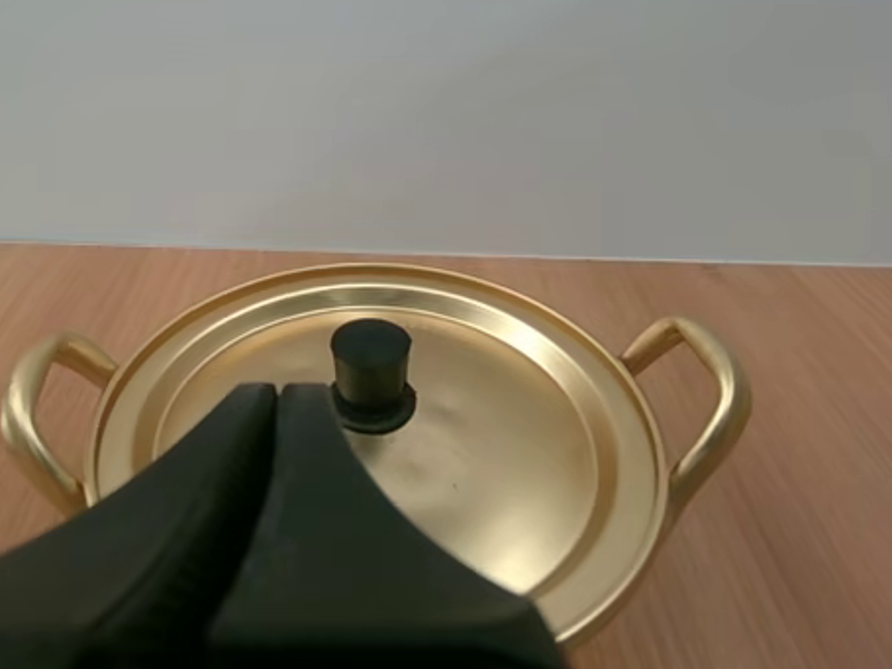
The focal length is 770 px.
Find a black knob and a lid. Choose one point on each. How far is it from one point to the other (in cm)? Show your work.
Black knob: pixel (375, 399), depth ~ 21.5 cm
Lid: pixel (528, 460), depth ~ 21.7 cm
Difference across the image ~ 4.7 cm
Depth difference = 21.7 - 21.5 = 0.2 cm
Distance = sqrt(difference across the image**2 + depth difference**2) = sqrt(4.7**2 + 0.2**2) = 4.7 cm
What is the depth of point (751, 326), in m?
0.393
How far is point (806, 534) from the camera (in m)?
0.280
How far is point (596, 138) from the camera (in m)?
0.413
